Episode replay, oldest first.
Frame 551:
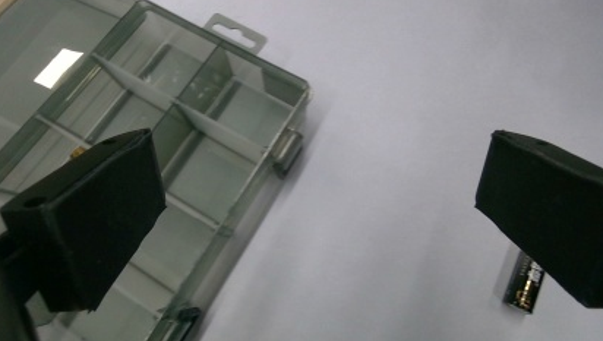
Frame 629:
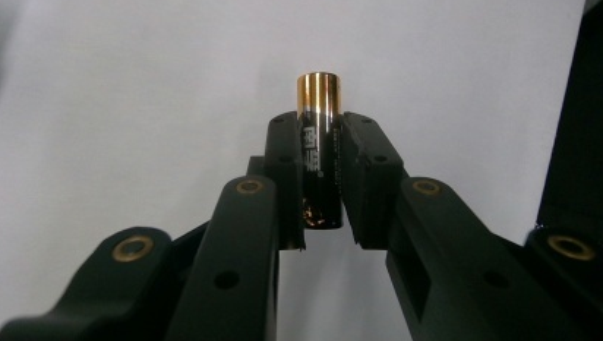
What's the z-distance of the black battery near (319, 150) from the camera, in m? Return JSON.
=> {"result_m": 0.108}
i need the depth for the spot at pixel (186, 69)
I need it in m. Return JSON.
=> {"result_m": 0.136}
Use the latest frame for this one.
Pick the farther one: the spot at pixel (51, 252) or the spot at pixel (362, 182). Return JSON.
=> {"result": "spot at pixel (51, 252)"}
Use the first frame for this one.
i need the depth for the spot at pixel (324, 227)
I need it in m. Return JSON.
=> {"result_m": 0.203}
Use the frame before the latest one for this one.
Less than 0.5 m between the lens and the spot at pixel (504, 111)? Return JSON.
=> {"result": true}
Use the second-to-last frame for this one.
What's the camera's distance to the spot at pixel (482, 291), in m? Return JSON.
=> {"result_m": 0.193}
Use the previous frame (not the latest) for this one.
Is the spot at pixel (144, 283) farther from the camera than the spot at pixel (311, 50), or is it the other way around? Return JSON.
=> {"result": "spot at pixel (311, 50)"}
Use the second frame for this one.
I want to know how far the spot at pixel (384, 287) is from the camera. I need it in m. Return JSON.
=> {"result_m": 0.131}
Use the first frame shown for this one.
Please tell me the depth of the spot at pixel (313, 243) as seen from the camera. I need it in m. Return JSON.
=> {"result_m": 0.200}
